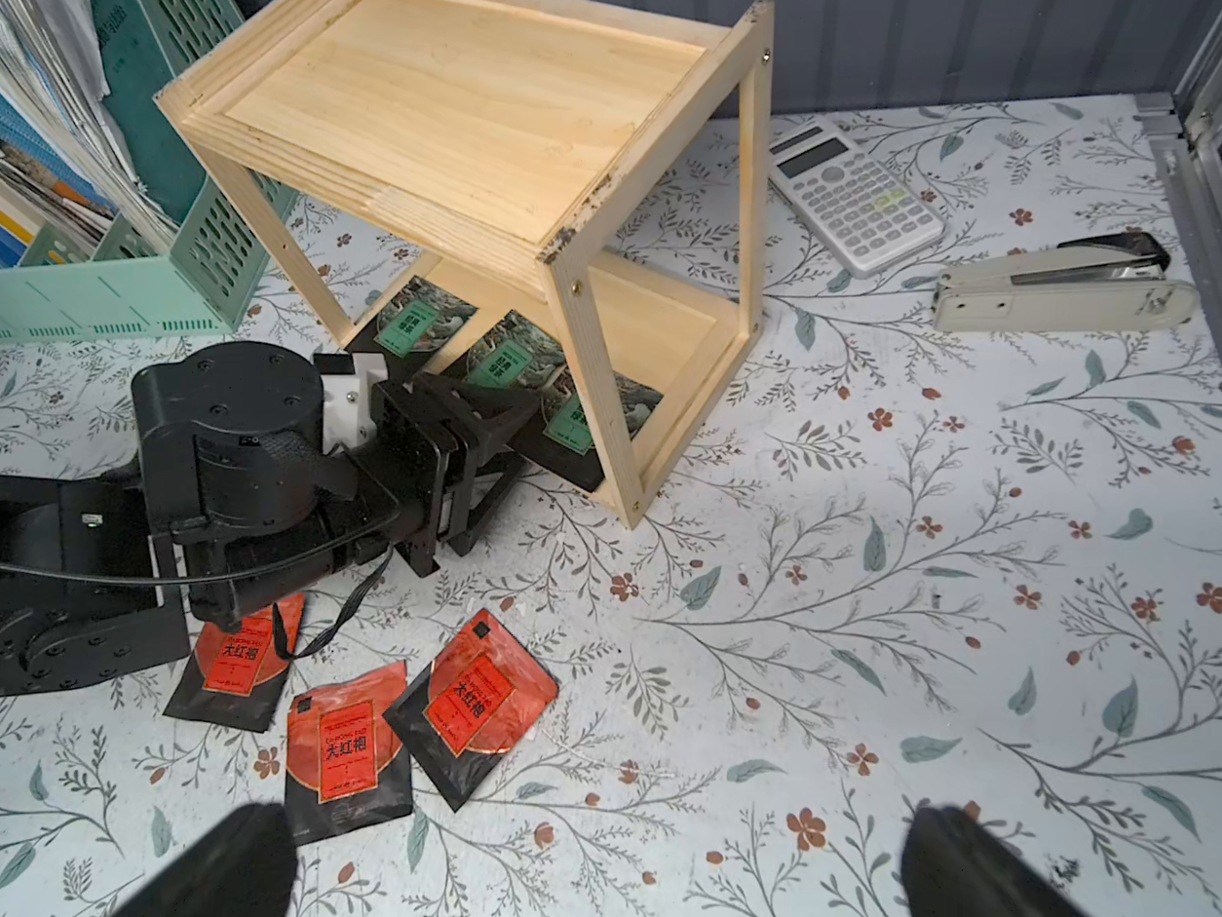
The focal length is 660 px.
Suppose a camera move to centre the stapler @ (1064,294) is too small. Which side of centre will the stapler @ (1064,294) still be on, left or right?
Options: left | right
right

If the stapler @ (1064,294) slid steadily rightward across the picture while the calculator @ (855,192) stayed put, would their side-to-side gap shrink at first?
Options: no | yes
no

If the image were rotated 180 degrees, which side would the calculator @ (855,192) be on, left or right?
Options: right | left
left

